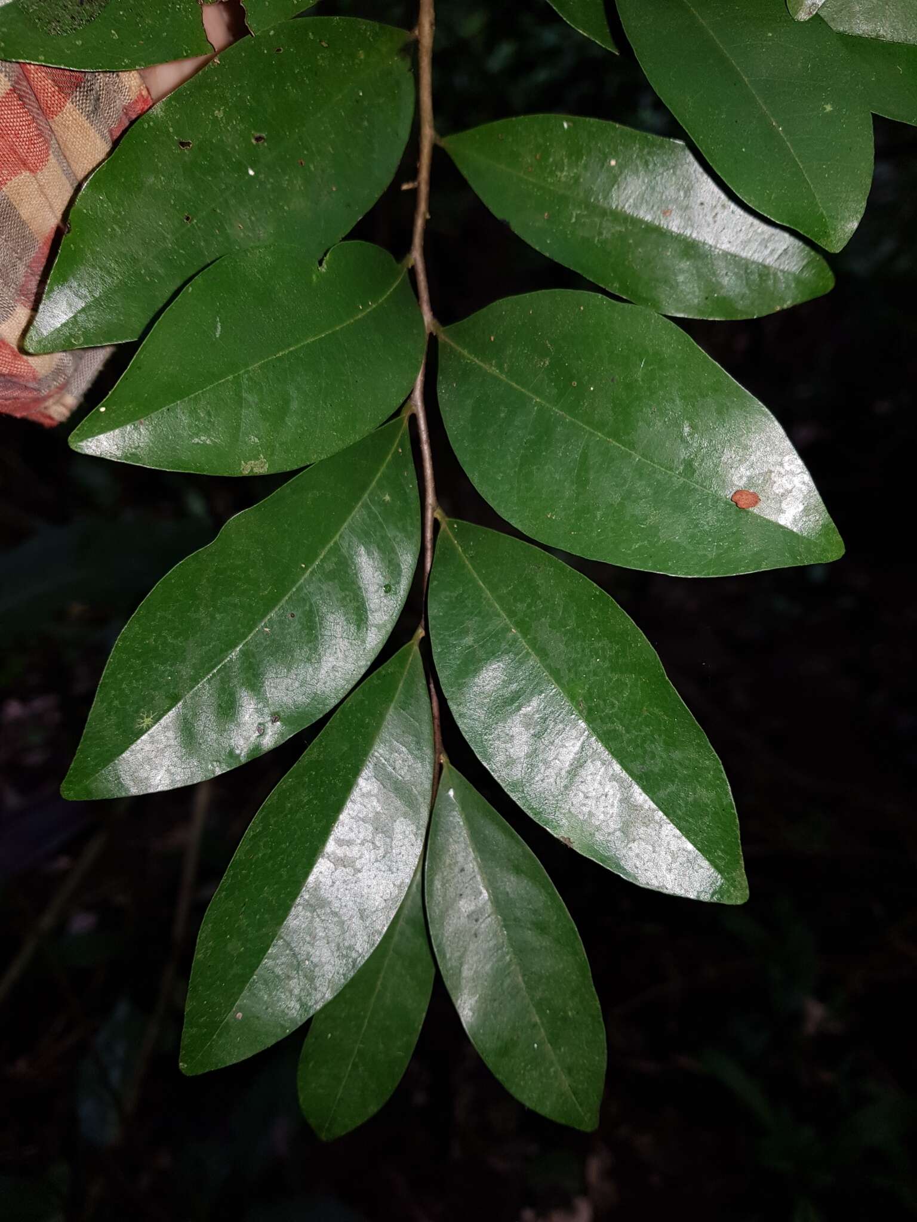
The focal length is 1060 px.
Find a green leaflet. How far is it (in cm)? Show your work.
Position in the image: (316, 873)
Opposite edges: (202, 1071), (422, 664)
Span in the image = sqrt((422 - 202)^2 + (1071 - 664)^2) = 463 px
Physical span ≈ 9.3 cm
Distance from the camera = focal length * physical span / span in the image = 1060 * 9.3 / 463 = 21.3 cm
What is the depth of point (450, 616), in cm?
22.2
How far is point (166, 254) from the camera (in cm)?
19.2
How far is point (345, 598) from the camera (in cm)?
21.3
